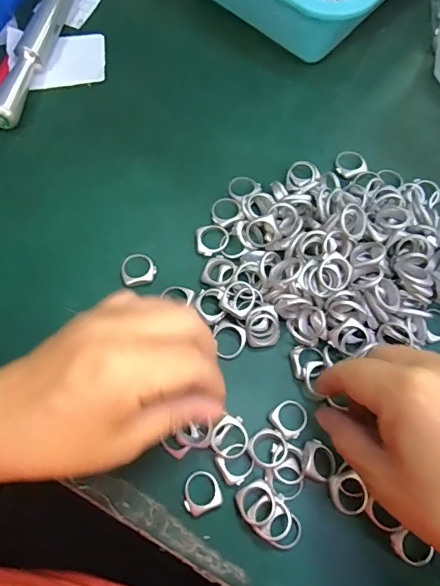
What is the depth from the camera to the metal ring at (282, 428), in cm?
26.6
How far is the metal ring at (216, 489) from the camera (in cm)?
25.3
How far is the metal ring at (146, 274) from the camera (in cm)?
29.8
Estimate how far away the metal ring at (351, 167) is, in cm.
32.9
